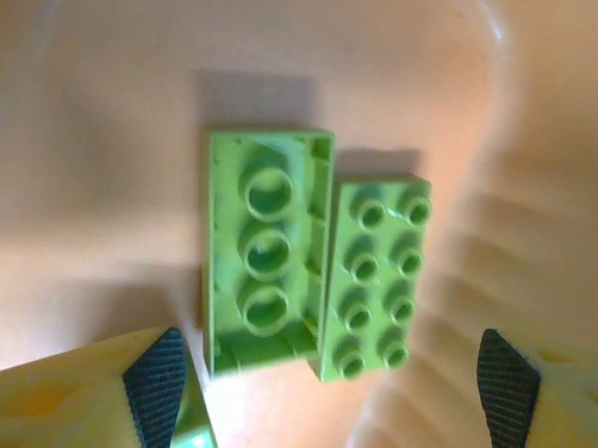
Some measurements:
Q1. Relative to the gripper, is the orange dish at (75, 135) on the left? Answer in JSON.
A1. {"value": true}

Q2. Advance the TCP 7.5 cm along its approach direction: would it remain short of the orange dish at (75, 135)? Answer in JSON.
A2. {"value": false}

